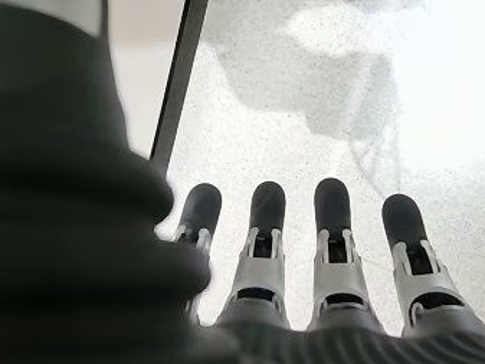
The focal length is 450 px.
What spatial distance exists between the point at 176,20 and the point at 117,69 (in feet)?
0.353

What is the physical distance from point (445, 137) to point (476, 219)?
0.383 ft

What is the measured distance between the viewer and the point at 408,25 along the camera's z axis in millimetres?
537

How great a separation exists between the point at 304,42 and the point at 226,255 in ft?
1.153

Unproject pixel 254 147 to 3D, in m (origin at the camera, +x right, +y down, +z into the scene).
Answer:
(0.018, -0.051, 0.670)

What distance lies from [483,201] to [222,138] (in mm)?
373

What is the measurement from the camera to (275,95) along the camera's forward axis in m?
0.631

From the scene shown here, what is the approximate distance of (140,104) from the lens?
0.566 metres

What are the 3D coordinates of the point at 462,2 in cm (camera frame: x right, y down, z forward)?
(27.0, -21.9, 50.8)

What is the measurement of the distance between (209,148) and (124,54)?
0.764 feet

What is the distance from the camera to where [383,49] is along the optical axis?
557mm

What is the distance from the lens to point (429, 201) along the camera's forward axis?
60.2 centimetres

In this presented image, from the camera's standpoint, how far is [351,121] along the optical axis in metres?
0.603

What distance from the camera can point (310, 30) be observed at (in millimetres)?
584

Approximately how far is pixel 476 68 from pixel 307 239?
333mm

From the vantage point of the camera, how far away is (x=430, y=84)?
0.550m

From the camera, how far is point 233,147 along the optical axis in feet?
2.236

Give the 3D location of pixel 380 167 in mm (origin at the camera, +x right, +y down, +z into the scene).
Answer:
(191, -19, 609)
